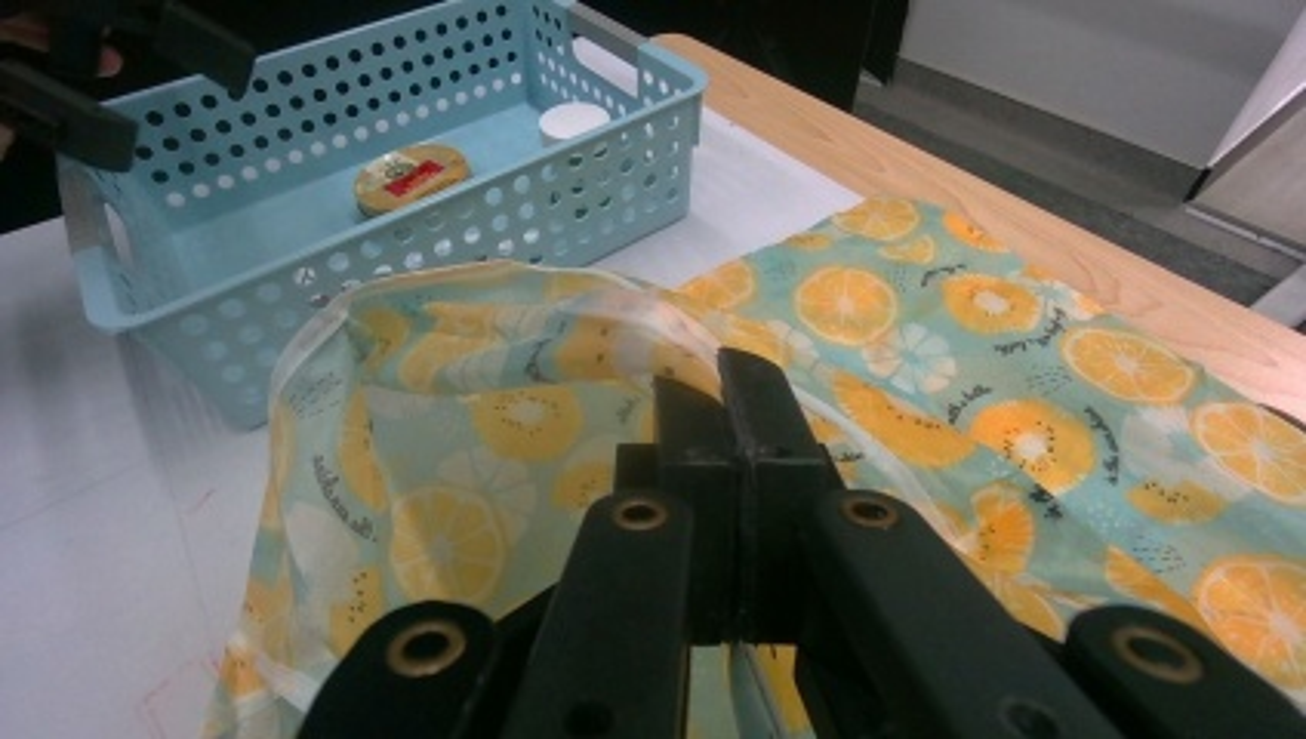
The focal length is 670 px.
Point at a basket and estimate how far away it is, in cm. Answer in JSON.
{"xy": [223, 238], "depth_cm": 40.9}
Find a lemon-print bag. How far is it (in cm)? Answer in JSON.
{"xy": [1101, 475], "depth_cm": 26.6}
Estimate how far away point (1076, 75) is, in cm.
140.2
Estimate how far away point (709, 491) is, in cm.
8.0
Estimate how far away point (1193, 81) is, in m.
1.255
